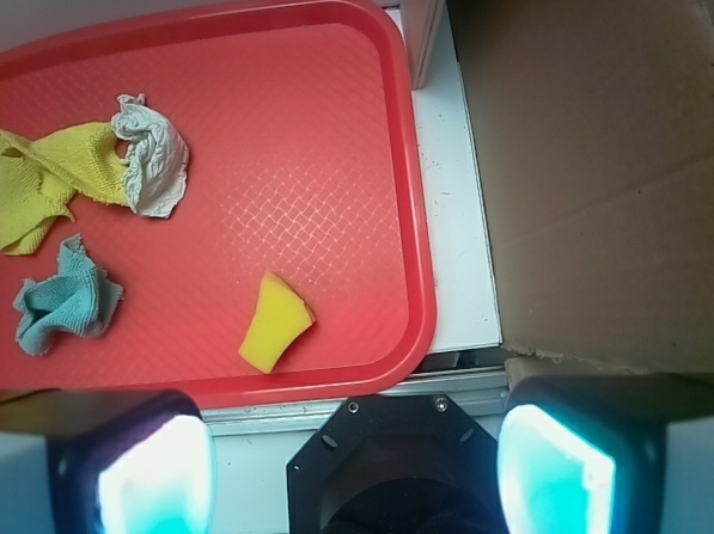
In this picture, how far from the camera is point (467, 122) in cm?
Answer: 30.5
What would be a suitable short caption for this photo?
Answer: Crumpled cloths and a sponge-like piece on a tray
Guess how far the blue cloth at (63, 300) is from the lens. Answer in cm.
Answer: 25.4
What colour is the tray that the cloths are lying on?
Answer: The tray is red.
From the camera, how far is point (136, 99) in cm?
Answer: 29.5
Taking 20 cm as the threshold, is point (177, 139) beyond it from the camera? Return a boolean.
Answer: true
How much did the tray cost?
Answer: Can't tell from the photo.
